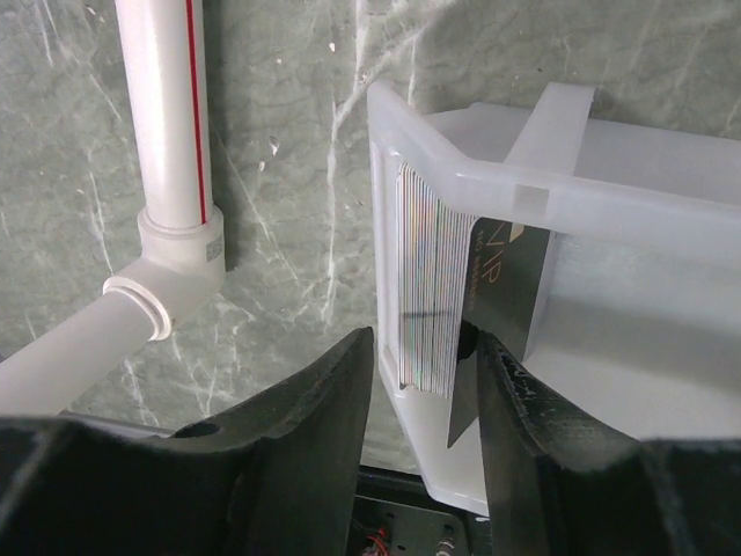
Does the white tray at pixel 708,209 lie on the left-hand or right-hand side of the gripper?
Right
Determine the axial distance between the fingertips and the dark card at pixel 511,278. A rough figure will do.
0.02 m
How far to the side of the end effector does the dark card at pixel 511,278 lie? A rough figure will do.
0.03 m right
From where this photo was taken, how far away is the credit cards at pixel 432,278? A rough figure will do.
0.14 m
